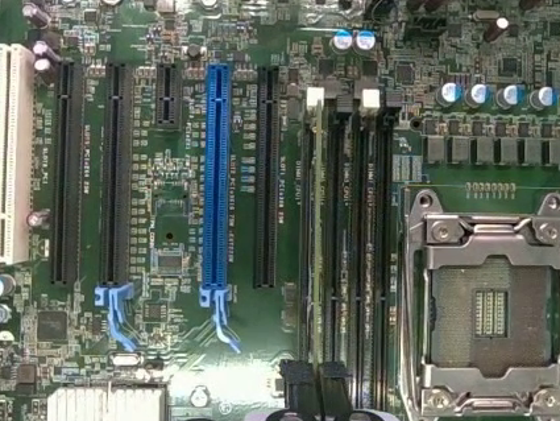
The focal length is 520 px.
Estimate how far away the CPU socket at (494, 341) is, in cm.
21.7
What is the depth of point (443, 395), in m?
0.216
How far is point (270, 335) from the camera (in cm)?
21.7
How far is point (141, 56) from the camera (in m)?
0.218
